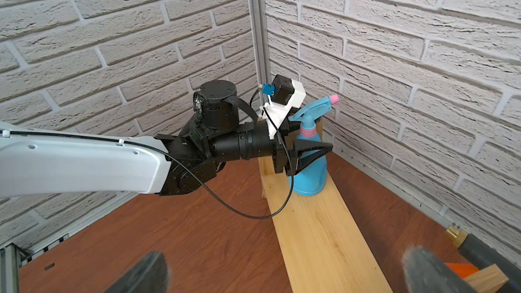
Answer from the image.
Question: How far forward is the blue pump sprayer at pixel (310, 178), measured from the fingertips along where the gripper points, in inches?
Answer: about 13.3 in

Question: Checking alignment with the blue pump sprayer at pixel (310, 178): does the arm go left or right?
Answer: right

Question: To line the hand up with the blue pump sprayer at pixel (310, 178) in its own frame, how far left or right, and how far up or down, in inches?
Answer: right 1.5 in, down 9.1 in

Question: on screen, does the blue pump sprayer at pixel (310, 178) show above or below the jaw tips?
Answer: above

